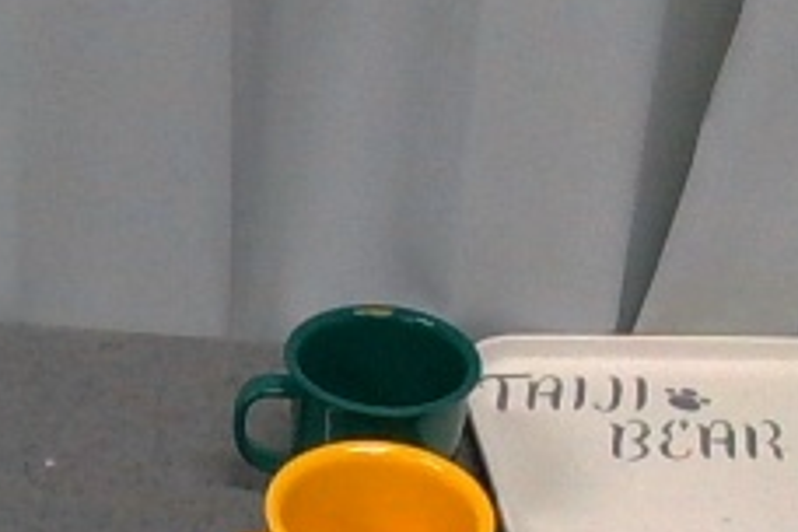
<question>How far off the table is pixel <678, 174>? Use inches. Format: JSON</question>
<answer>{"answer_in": 4.0}</answer>
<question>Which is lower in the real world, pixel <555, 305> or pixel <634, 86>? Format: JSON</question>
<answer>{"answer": "pixel <555, 305>"}</answer>
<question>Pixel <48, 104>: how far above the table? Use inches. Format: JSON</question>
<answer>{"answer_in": 4.7}</answer>
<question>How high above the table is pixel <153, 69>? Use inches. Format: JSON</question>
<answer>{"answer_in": 5.5}</answer>
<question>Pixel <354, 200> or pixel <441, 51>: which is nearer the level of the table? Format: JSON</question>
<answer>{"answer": "pixel <354, 200>"}</answer>
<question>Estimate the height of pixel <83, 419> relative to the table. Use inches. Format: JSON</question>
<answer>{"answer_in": 0.0}</answer>
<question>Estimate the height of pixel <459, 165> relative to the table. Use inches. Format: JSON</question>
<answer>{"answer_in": 4.0}</answer>
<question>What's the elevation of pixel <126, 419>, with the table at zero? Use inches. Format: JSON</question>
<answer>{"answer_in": 0.0}</answer>
